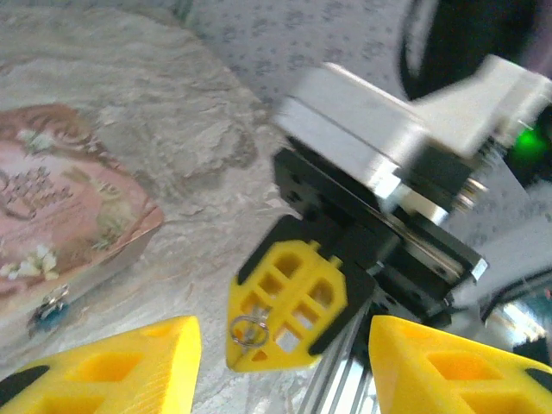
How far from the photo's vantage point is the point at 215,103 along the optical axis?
0.673 metres

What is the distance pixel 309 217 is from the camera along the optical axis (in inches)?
6.13

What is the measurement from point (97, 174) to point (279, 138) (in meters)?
0.448

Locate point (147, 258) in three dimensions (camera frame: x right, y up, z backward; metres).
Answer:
(-0.161, -0.062, -0.412)

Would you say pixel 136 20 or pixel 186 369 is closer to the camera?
pixel 186 369

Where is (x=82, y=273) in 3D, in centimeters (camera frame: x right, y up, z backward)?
(-16.8, -5.6, -28.5)

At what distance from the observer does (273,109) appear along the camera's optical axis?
78.6 centimetres

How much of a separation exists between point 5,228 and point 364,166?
303mm

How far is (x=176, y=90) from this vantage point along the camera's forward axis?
2.051 ft

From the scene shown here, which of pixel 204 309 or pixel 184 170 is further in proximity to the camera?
pixel 184 170

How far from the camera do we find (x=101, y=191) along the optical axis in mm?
332

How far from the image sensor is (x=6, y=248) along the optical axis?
0.261m

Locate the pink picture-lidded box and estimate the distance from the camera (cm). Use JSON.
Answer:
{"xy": [60, 198], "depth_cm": 30.6}

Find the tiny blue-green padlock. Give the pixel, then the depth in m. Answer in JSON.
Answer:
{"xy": [50, 309], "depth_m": 0.280}

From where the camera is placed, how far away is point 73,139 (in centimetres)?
34.7

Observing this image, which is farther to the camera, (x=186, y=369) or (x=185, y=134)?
(x=185, y=134)

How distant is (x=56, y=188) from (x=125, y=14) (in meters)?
0.533

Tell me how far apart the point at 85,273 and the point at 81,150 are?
13.2 cm

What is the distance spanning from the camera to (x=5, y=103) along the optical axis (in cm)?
42.2
